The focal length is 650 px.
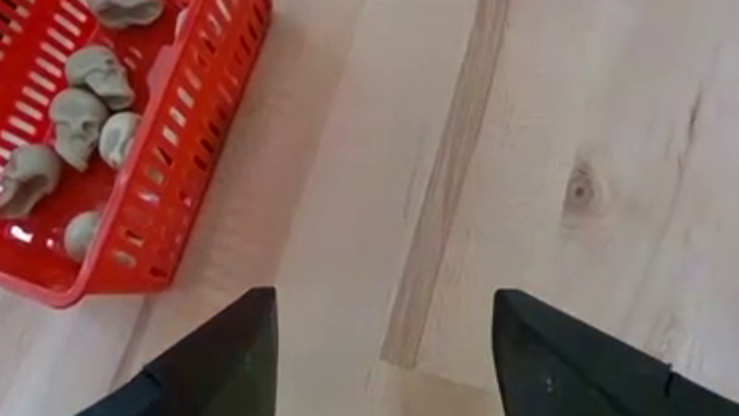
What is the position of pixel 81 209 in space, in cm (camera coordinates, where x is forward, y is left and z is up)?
(25.2, 11.5, 0.0)

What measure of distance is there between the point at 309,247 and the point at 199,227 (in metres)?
0.046

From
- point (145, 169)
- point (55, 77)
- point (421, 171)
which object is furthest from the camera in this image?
point (55, 77)

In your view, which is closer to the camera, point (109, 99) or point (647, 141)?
point (647, 141)

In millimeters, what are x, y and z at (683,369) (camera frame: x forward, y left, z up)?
(184, -86, -44)

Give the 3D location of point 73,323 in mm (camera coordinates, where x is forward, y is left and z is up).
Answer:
(243, 115, -44)

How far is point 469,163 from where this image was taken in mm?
220

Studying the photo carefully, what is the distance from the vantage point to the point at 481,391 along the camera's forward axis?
0.644ft

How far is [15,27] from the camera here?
254mm

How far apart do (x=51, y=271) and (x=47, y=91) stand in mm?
93

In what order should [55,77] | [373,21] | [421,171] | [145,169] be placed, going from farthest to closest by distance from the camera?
1. [55,77]
2. [373,21]
3. [421,171]
4. [145,169]

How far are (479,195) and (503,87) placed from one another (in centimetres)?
4.0

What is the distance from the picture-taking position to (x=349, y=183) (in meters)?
0.230

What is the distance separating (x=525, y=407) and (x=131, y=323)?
182mm

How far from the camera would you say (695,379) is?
18.2 cm

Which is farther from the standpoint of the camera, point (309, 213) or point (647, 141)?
point (309, 213)

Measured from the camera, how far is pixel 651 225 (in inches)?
7.80

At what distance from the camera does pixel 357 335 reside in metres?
0.212

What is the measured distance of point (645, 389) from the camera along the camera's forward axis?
73 millimetres

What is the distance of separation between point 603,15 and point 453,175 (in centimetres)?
7.5

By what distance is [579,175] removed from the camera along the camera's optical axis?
0.209 m

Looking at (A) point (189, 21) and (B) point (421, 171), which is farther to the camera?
(B) point (421, 171)

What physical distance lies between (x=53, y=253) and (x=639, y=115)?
0.215 m
